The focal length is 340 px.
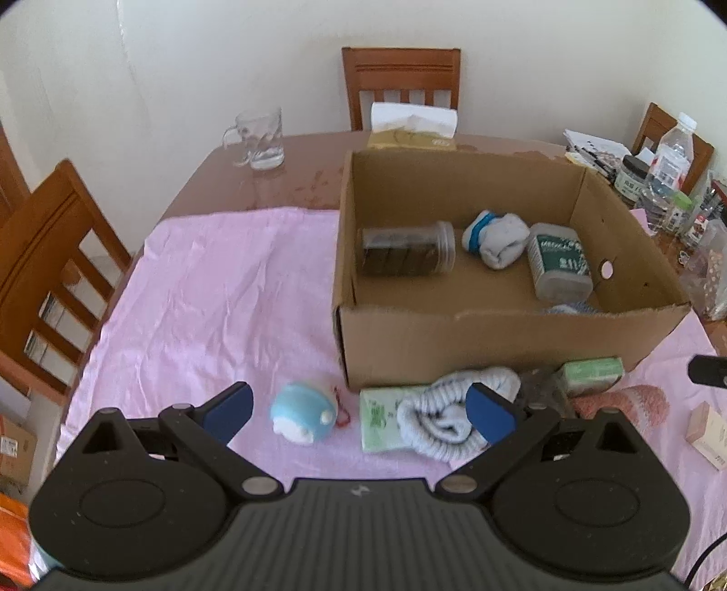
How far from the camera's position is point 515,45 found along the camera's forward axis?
0.792 metres

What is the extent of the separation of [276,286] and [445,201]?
20.7 centimetres

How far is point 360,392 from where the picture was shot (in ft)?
0.862

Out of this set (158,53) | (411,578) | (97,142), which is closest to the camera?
(411,578)

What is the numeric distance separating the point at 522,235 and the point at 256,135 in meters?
0.423

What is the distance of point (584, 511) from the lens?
0.044 m

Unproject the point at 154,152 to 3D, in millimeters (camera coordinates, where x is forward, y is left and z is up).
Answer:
(1054, 814, 612)

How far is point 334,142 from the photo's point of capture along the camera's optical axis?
58.3 cm

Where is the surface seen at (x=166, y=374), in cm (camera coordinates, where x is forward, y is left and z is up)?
(27.3, 18.0, -6.3)

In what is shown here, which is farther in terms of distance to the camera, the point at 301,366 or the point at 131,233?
the point at 131,233

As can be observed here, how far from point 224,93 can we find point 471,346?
1.177 metres

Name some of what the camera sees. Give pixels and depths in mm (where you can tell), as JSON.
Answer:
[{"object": "pink cloth", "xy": [218, 291], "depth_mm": 337}, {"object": "clear plastic jar", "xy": [407, 249]}, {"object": "rolled white sock", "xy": [498, 239], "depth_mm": 324}, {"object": "round blue plush toy", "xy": [302, 412], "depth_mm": 213}, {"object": "open cardboard box", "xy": [500, 337], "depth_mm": 192}, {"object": "green-labelled tub", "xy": [561, 262], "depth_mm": 297}]

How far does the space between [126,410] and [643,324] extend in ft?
1.434

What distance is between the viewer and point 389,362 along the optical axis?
0.726 ft

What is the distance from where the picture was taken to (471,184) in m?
0.342

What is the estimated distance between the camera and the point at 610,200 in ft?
0.912

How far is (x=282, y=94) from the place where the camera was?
955mm

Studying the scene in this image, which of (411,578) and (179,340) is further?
(179,340)
